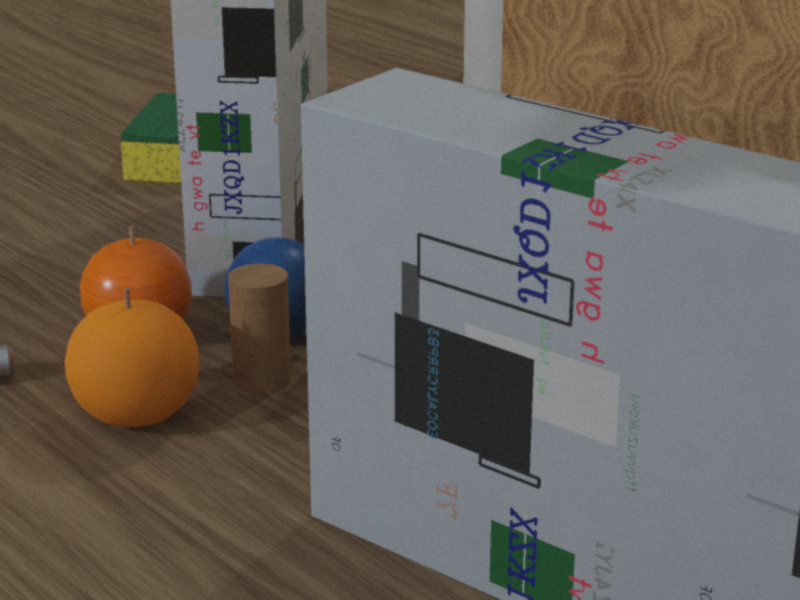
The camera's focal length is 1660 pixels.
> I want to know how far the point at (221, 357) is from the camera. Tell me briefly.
Roughly 89.7cm from the viewpoint.
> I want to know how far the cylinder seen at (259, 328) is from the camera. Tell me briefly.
Roughly 84.4cm from the viewpoint.
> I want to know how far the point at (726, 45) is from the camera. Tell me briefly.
Roughly 69.8cm from the viewpoint.
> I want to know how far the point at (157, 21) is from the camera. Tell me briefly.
Roughly 150.1cm from the viewpoint.
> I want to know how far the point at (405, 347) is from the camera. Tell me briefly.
Roughly 68.0cm from the viewpoint.
